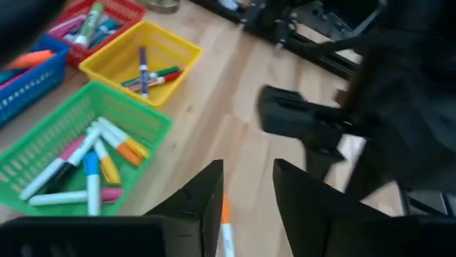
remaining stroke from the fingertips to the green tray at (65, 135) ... 15 cm
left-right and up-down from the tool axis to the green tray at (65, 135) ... left 20 cm / down 4 cm
